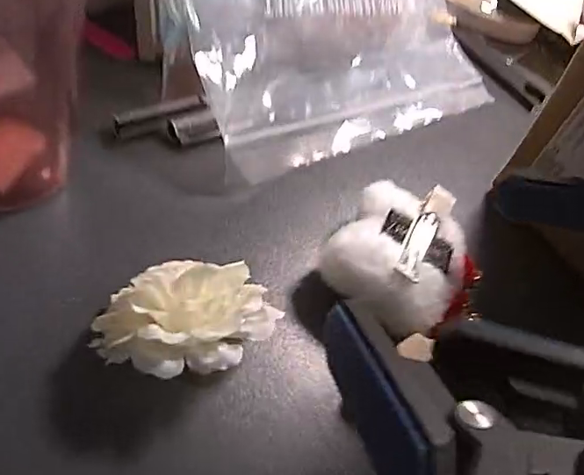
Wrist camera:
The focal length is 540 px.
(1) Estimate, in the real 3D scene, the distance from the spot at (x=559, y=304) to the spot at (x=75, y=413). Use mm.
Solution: about 218 mm
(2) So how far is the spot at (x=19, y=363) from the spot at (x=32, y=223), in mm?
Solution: about 56 mm
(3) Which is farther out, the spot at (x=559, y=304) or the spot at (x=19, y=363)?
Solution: the spot at (x=559, y=304)
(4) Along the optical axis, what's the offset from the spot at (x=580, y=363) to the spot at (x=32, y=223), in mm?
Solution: about 57 mm
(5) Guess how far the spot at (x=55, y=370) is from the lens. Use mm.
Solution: about 150 mm
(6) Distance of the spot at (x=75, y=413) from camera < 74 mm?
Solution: no
